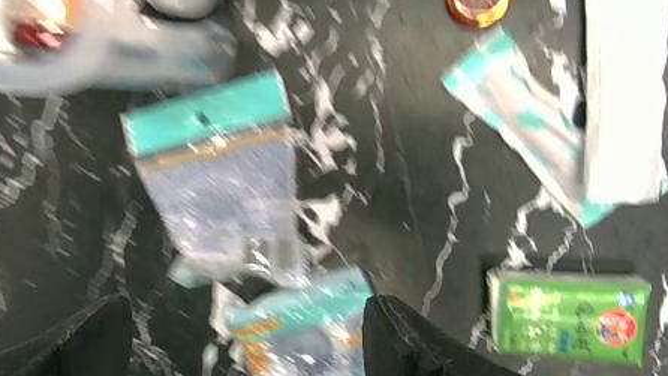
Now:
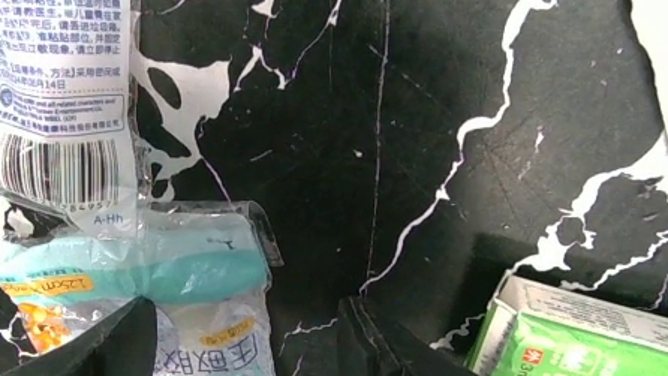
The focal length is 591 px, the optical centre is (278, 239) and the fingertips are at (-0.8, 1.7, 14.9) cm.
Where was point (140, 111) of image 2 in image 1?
[299, 227]
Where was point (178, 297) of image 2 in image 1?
[330, 317]
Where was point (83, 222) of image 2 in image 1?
[281, 280]
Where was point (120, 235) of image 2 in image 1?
[298, 288]
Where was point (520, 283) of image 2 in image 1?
[503, 271]
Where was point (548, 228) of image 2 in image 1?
[509, 240]
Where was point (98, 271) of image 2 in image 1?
[285, 313]
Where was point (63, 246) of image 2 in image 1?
[266, 301]
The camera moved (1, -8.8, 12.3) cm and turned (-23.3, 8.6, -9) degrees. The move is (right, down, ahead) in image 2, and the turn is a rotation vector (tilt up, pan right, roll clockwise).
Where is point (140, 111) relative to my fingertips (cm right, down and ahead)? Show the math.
Match in image 1: (299, 227)
Lens distortion: small
With the camera's turn undone = (299, 227) rotated by (23.3, -8.6, 9) degrees = (229, -34)
Shift in y = -34 - 111 = -145 px
Pixels from centre = -34 - 239 = -273 px
Depth = (focal length * move down - pixels from centre * move ahead) / shift = (591 * (-8.8) - (-273) * 12.3) / (-145) = (-5200.8 - (-3357.9)) / (-145) = -1842.9 / (-145) = 12.7 cm
Right of the camera = (x - centre x) * depth / focal length = (140 - 278) * 12.7 / 591 = -3.0 cm
Down from the camera = (y - centre y) * depth / focal length = (111 - 239) * 12.7 / 591 = -2.8 cm
From the fingertips = (right, down, depth) - fingertips = (-3.0, -2.8, 12.7) - (-0.8, 1.7, 14.9) = (-2.2, -4.5, -2.2) cm
If I closed now, would that point be between the fingertips? no
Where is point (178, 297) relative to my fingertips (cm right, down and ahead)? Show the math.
Match in image 1: (330, 317)
Lens distortion: small
With the camera's turn undone = (330, 317) rotated by (23.3, -8.6, 9) degrees = (247, 73)
Shift in y = 73 - 297 = -224 px
Pixels from centre = 73 - 239 = -166 px
Depth = (focal length * move down - pixels from centre * move ahead) / shift = (591 * (-8.8) - (-166) * 12.3) / (-224) = (-5200.8 - (-2041.8)) / (-224) = -3159 / (-224) = 14.1 cm
Right of the camera = (x - centre x) * depth / focal length = (178 - 278) * 14.1 / 591 = -2.4 cm
Down from the camera = (y - centre y) * depth / focal length = (297 - 239) * 14.1 / 591 = 1.4 cm
From the fingertips = (right, down, depth) - fingertips = (-2.4, 1.4, 14.1) - (-0.8, 1.7, 14.9) = (-1.6, -0.3, -0.8) cm
If I closed now, would that point be between the fingertips? yes
